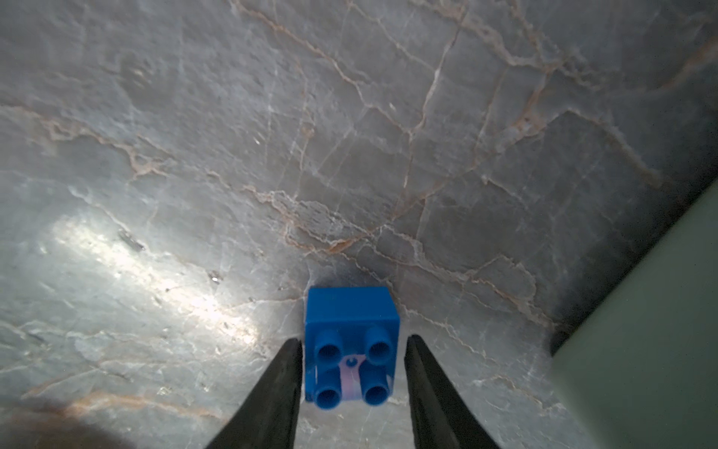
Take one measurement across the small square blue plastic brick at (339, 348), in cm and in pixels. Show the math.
Physical span ≈ 3.0 cm
Edges: (306, 348), (396, 348)
Span in pixels = 396 - 306 = 90 px
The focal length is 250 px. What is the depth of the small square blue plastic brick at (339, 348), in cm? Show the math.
Distance = focal length * physical span / span in pixels = 250 * 3.0 / 90 = 8.3 cm
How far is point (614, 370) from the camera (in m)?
0.094
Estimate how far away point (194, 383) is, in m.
0.103
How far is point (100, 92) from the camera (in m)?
0.075
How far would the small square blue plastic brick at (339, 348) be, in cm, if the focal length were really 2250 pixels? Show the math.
Distance = focal length * physical span / span in pixels = 2250 * 3.0 / 90 = 75.0 cm
